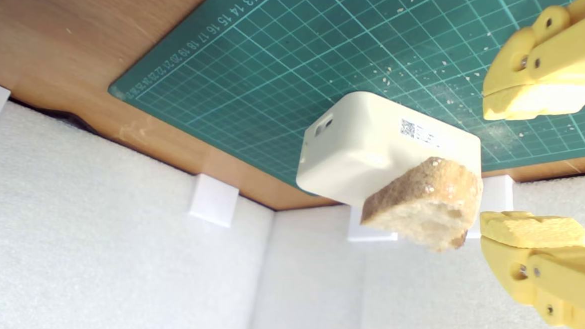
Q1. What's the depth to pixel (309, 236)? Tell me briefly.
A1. From the lens, pixel (309, 236) is about 58 cm away.

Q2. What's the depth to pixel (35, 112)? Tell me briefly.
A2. From the lens, pixel (35, 112) is about 43 cm away.

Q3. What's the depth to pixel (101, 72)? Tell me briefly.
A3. From the lens, pixel (101, 72) is about 35 cm away.

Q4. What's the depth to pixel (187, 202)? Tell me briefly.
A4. From the lens, pixel (187, 202) is about 55 cm away.

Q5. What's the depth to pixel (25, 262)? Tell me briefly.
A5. From the lens, pixel (25, 262) is about 40 cm away.

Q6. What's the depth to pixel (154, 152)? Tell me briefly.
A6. From the lens, pixel (154, 152) is about 52 cm away.

